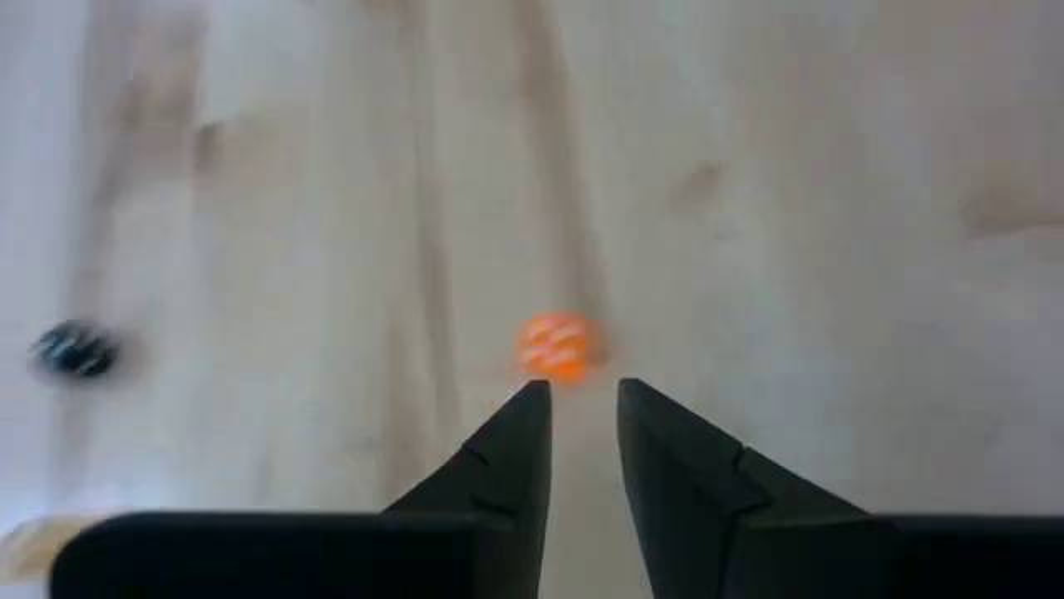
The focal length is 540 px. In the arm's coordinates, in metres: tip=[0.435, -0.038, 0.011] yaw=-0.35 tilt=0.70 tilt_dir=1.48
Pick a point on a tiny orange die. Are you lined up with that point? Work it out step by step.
Tiny orange die: at (557, 346)
Spot straight below the gripper: (600, 414)
Offset right in the image ≈ -0.010 m
Offset up in the image ≈ 0.016 m
Image right, in the arm's axes = (cos(yaw), sin(yaw)) = (cos(-0.35), sin(-0.35)) = (0.939, -0.343)
Image up, in the arm's axes = (-sin(yaw), cos(yaw)) = (0.343, 0.939)
Move = offset right * image right + offset up * image up = -0.010 * (0.939, -0.343) + 0.016 * (0.343, 0.939) = (-0.004, 0.018) m
Goal = tip + move = (0.435, -0.038) + (-0.004, 0.018) = (0.431, -0.020) m
Distance to move = sqrt((-0.004)^2 + 0.018^2) = 0.018 m
Lined up (within 0.02 m)? 0.018 < 0.02, so yes
